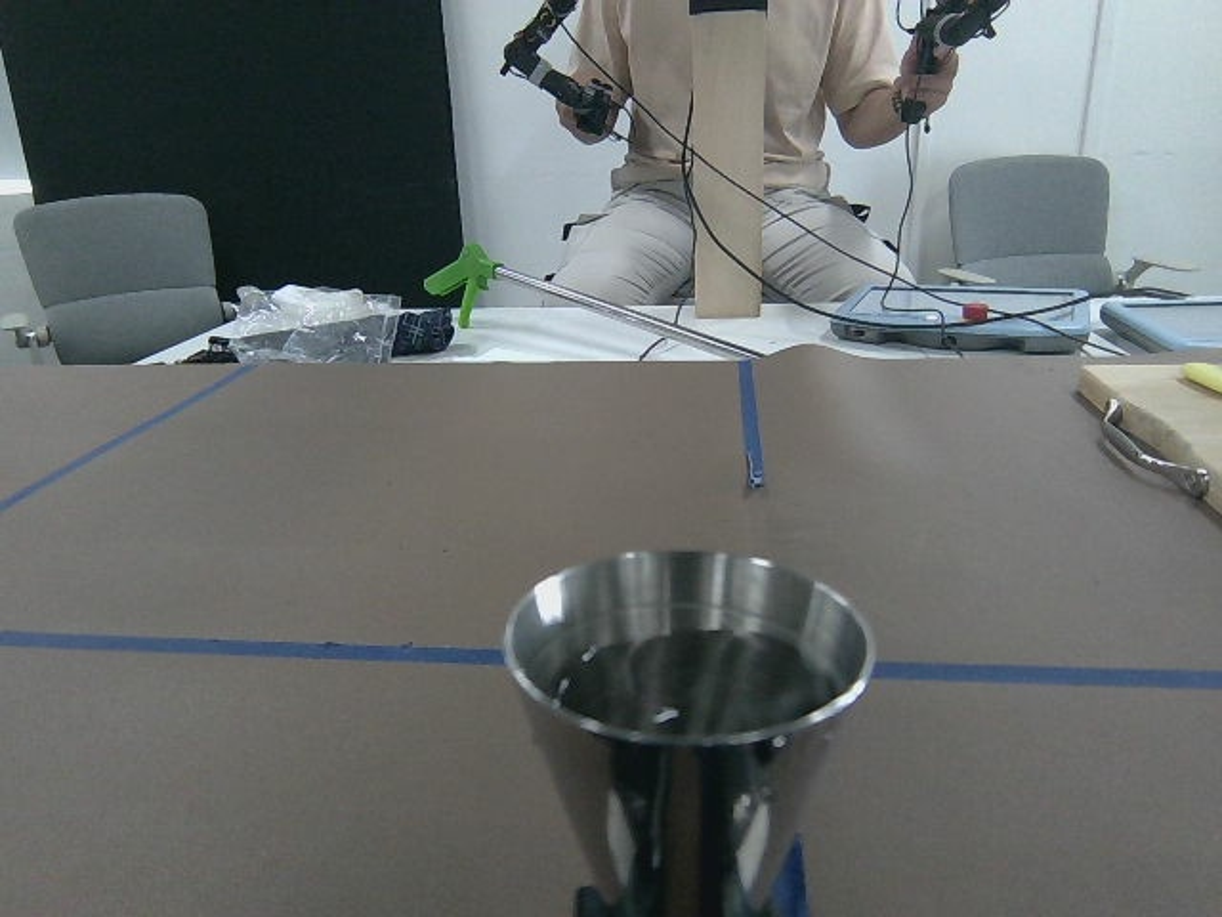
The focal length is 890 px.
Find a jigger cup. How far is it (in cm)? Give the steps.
Position in the image: (676, 801)
Opposite edges: (535, 734), (829, 734)
Span in pixels = 829 - 535 = 294 px
Actual span ≈ 5.7 cm
Depth = focal length × actual span / span in pixels = 890 × 5.7 / 294 = 17.3 cm
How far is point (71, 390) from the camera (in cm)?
68.7
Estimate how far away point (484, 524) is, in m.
0.435
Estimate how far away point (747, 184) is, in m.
1.205
